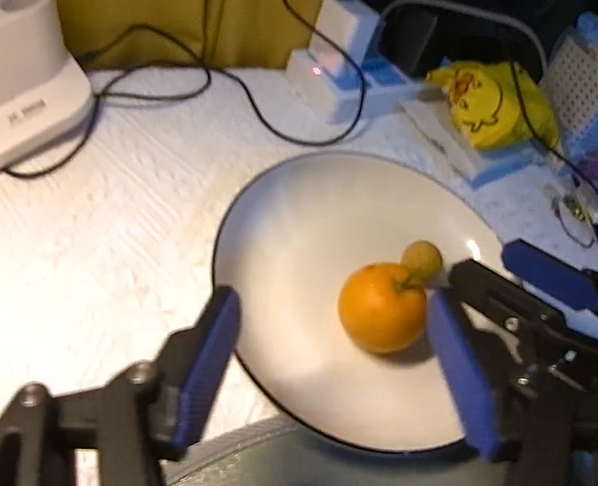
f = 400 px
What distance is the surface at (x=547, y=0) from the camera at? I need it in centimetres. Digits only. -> 42.0
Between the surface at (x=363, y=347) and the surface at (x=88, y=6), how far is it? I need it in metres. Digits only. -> 0.285
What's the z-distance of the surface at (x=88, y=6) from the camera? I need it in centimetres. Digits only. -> 22.0
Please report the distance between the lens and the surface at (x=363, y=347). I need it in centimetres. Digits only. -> 17.9
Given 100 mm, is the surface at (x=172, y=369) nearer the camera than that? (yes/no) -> yes
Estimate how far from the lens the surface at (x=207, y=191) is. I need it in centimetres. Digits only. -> 23.3
